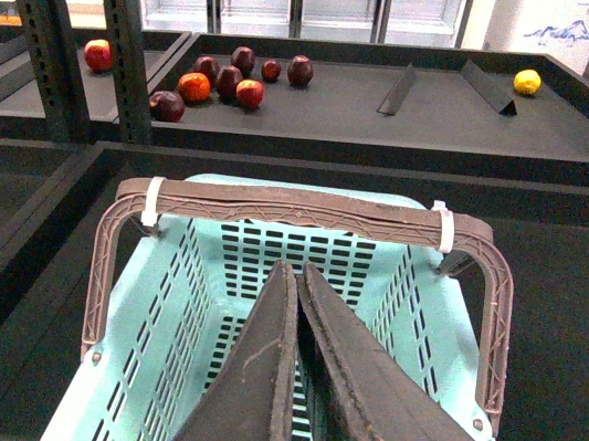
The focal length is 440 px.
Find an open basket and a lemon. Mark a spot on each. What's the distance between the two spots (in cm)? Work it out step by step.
Open basket: pixel (155, 343), depth ≈ 41.2 cm
Lemon: pixel (528, 81), depth ≈ 126.2 cm
Gap in the image plane ≈ 99.1 cm
Depth gap = 126.2 − 41.2 = 85.0 cm
Distance = √(gap in the image plane² + depth gap²) = √(99.1² + 85.0²) = 130.6 cm
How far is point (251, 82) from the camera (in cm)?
117.2
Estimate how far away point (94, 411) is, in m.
0.306
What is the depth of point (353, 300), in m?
0.562
